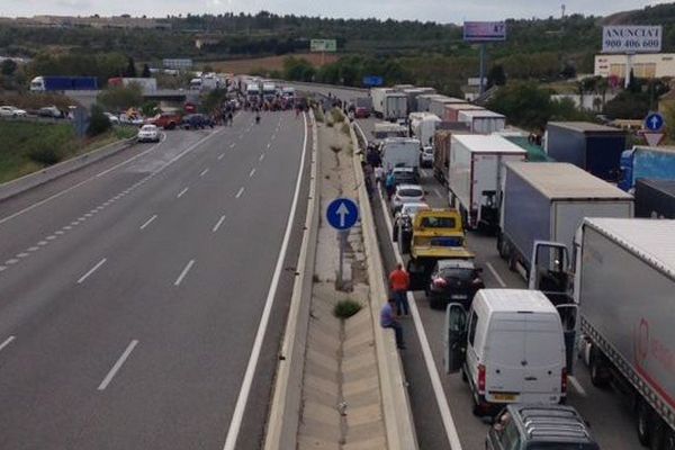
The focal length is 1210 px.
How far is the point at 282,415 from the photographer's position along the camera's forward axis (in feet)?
51.1

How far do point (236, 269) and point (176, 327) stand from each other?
6.72 metres

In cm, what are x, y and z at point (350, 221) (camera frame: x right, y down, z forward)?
(26, -8, 2389)

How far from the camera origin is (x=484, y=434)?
646 inches

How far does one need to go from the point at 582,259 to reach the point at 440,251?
352 inches

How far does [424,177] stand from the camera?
181ft

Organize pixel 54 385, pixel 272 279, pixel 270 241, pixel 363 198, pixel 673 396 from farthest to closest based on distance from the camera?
pixel 363 198
pixel 270 241
pixel 272 279
pixel 54 385
pixel 673 396

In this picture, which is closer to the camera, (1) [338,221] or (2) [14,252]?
(1) [338,221]

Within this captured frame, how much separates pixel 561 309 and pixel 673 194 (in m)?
8.69

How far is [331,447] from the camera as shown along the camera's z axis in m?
16.3

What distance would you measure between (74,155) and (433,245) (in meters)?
43.6

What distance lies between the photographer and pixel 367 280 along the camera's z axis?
28.9m

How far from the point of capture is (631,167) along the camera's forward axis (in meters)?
37.1

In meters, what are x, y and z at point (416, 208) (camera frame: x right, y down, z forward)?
(2.28, -0.47, 34.75)

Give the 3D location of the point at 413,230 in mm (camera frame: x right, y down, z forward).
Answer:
(1916, 128, 30484)

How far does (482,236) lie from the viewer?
119 ft

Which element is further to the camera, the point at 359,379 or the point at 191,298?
the point at 191,298

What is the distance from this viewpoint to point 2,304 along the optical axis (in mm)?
24656

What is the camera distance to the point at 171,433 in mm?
15812

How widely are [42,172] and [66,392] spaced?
35.1 m

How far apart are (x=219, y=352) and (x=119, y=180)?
3193cm

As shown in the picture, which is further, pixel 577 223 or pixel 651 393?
pixel 577 223

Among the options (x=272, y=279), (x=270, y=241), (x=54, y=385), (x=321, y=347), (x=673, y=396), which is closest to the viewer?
(x=673, y=396)
